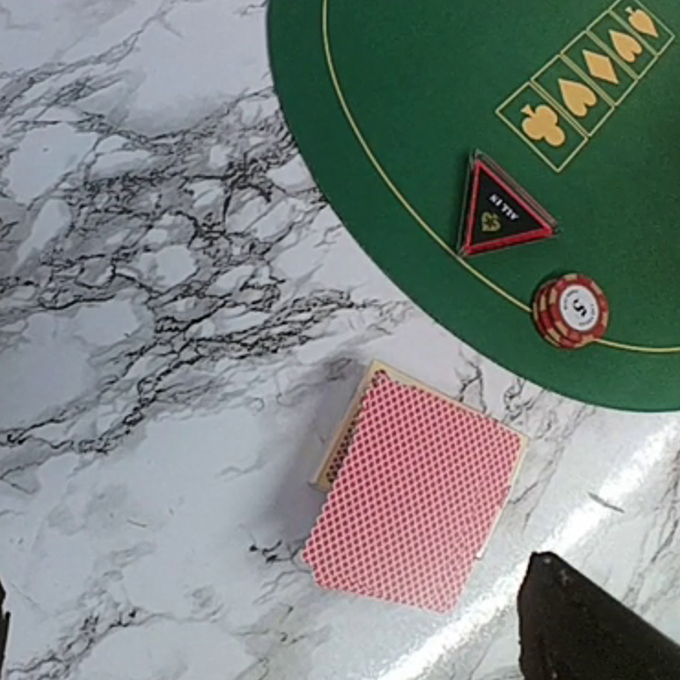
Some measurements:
Question: The pink-backed card deck: still ahead of the fingertips after they advance 50mm in the direction they face?
[a] No
[b] Yes
Answer: b

Question: The black triangular marker: still ahead of the fingertips after they advance 570mm in the direction they face?
[a] Yes
[b] No
Answer: b

Question: How far must the arm move sideways so the gripper is aligned with the pink-backed card deck?
[a] left 70mm
[b] right 70mm
Answer: b

Question: To center the gripper on the black triangular marker, go left or right?
[a] left
[b] right
Answer: b

